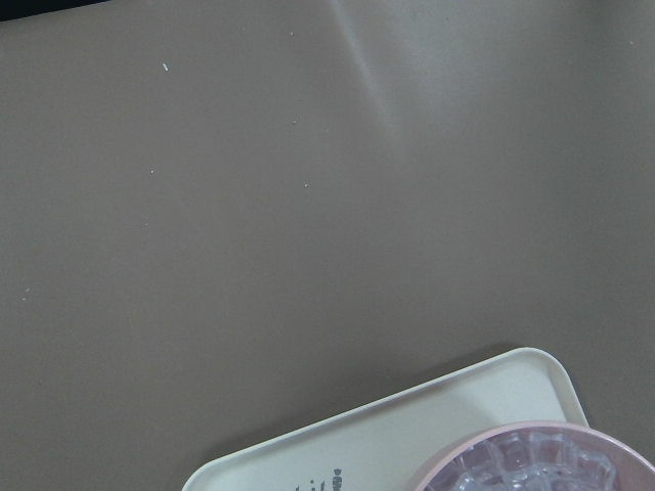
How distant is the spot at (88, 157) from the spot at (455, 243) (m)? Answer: A straight line from the spot at (455, 243) to the spot at (88, 157) would be 0.307m long.
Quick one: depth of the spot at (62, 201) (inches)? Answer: Looking through the camera, the spot at (62, 201) is about 14.6in away.
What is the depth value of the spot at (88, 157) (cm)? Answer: Seen from the camera, the spot at (88, 157) lies at a depth of 38.0cm.
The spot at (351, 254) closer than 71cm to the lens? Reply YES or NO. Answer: YES
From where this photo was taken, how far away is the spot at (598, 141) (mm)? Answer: Relative to the camera, the spot at (598, 141) sits at a depth of 435mm.
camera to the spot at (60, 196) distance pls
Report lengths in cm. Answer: From the viewpoint of this photo, the spot at (60, 196) is 37.1cm away.
